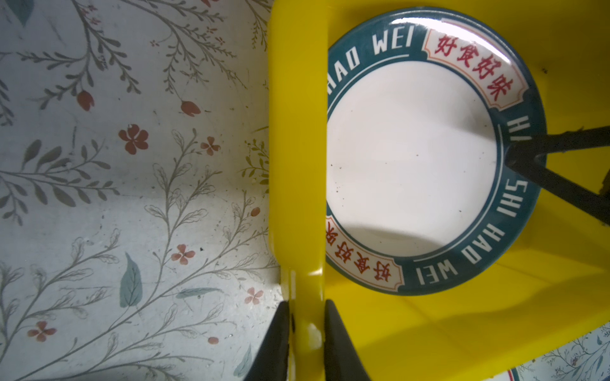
The side-to-side move that centers the gripper on the yellow plastic bin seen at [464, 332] is 10.4 cm to the right.
The range from the camera to the yellow plastic bin is 13.8 cm.
